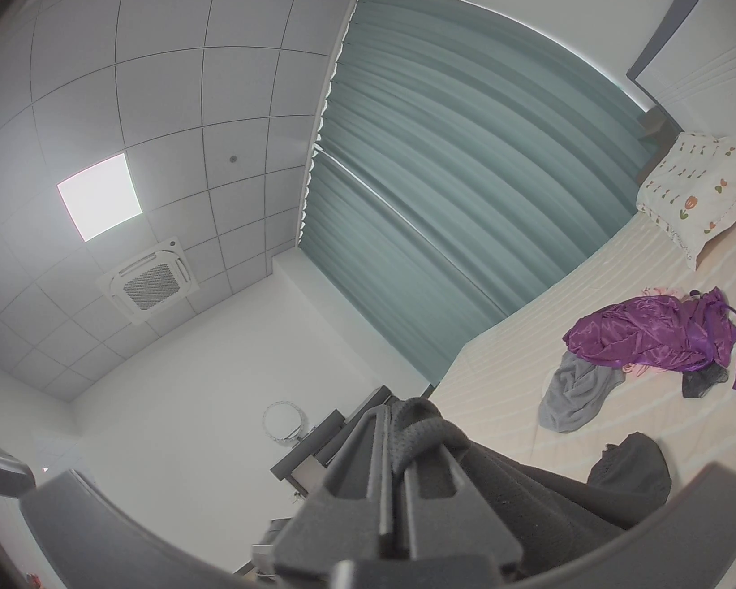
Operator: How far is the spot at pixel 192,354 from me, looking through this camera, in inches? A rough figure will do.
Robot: Approximately 103 inches.
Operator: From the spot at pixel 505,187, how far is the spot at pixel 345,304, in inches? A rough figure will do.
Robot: roughly 97 inches
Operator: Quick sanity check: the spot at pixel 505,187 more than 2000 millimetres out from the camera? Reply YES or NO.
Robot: NO.
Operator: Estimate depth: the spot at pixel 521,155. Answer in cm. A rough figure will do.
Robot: Close to 112 centimetres.
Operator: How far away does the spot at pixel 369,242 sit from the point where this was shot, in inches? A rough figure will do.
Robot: Roughly 96 inches from the viewpoint.
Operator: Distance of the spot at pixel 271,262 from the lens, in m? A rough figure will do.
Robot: Somewhere near 3.38 metres.
